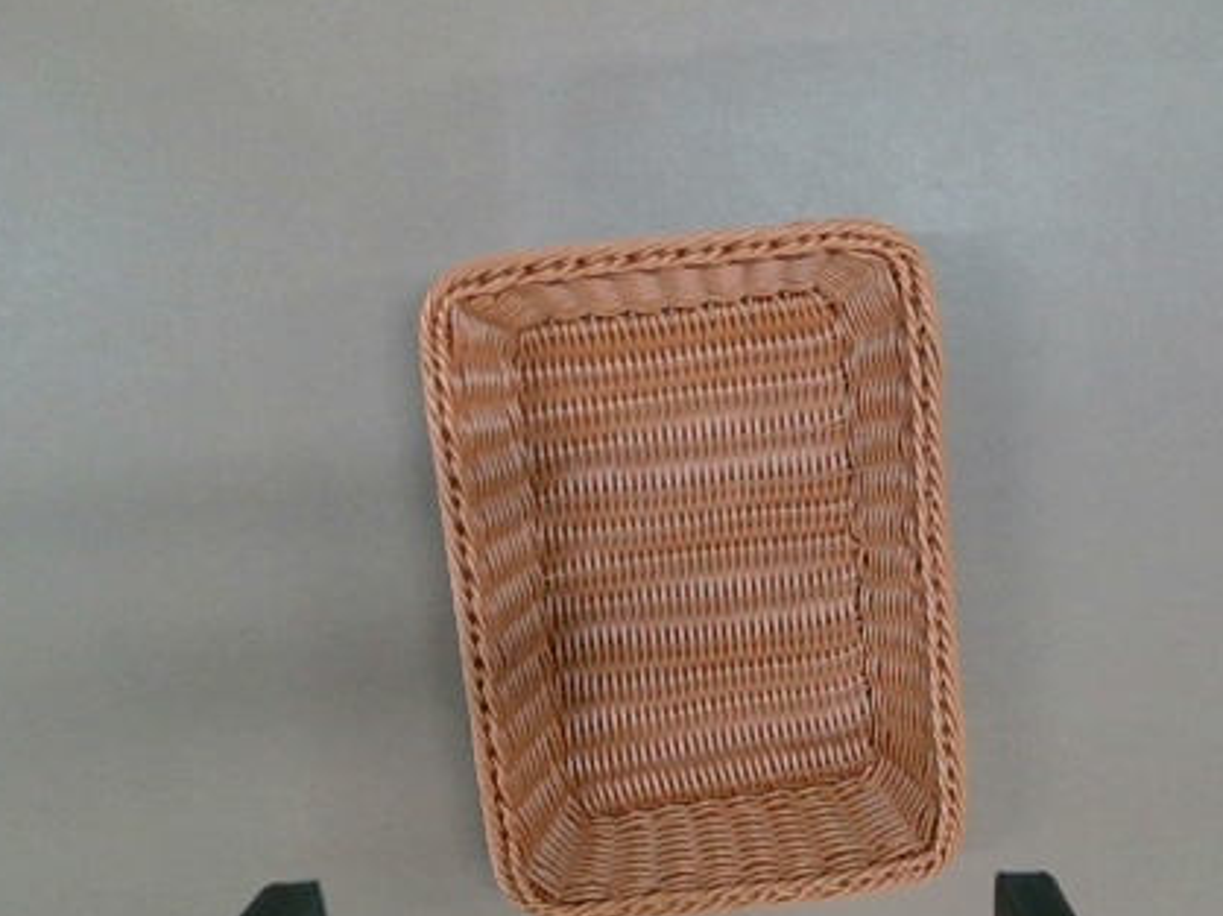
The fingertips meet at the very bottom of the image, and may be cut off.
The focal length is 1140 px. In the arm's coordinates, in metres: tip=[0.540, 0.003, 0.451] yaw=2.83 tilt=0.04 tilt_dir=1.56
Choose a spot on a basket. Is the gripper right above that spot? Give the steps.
Basket: pixel (689, 458)
Going straight down, the gripper lands at: (701, 472)
Gap right in the image ≈ -0.006 m
Gap up in the image ≈ 0.008 m
Image right, in the arm's axes = (cos(yaw), sin(yaw)) = (cos(2.83), sin(2.83)) = (-0.952, 0.307)
Image up, in the arm's axes = (-sin(yaw), cos(yaw)) = (-0.307, -0.952)
Move = gap right · image right + gap up · image up = -0.006 · (-0.952, 0.307) + 0.008 · (-0.307, -0.952) = (0.003, -0.009) m
Goal = tip + move = (0.540, 0.003) + (0.003, -0.009) = (0.543, -0.006) m
Distance to move = √(0.003² + (-0.009)²) = 0.009 m
Lined up (within 0.02 m)? 0.009 < 0.02, so yes
